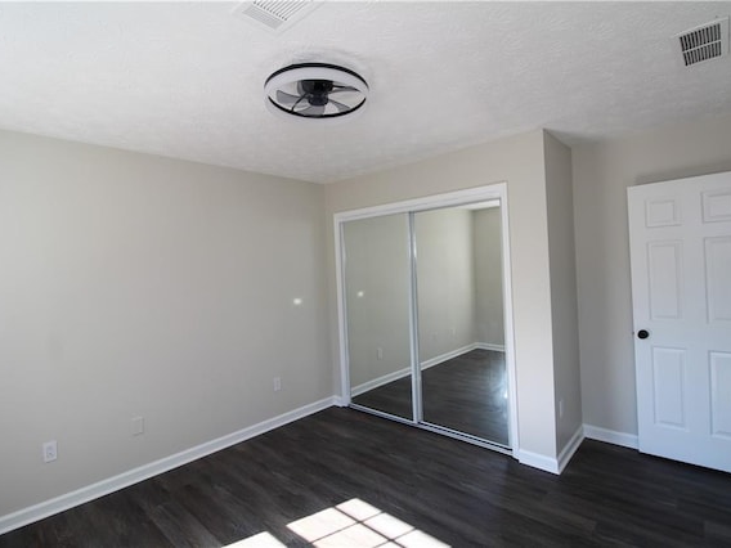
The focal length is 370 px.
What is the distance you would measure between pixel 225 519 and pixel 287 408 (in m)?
1.48

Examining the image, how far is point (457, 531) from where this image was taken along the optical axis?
214 cm

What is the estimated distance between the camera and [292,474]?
286 centimetres

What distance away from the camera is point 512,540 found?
204 centimetres

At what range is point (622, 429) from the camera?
118 inches

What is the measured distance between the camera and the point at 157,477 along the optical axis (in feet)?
9.50

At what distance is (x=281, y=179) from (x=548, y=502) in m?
3.51

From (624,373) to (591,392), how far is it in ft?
1.04

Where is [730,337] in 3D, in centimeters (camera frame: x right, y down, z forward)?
(251, 44, 249)

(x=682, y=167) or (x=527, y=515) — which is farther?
(x=682, y=167)

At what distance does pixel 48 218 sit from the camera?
8.33ft

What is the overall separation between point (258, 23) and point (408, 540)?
2631 mm

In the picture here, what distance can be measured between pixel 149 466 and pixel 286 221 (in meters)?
2.40

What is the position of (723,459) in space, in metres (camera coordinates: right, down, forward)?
(2.50, 1.30, 2.52)

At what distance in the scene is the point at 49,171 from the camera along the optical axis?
255cm

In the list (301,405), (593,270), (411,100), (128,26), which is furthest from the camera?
(301,405)

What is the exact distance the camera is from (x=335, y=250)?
4183mm

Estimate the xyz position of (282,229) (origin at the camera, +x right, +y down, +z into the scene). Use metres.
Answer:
(-0.85, -0.46, 3.86)

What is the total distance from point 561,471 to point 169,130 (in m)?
3.62

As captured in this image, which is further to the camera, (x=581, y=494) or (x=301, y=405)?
(x=301, y=405)

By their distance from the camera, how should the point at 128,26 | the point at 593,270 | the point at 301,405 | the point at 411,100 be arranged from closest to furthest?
1. the point at 128,26
2. the point at 411,100
3. the point at 593,270
4. the point at 301,405

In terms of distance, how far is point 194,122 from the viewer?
2.40m

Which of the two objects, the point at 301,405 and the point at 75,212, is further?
the point at 301,405
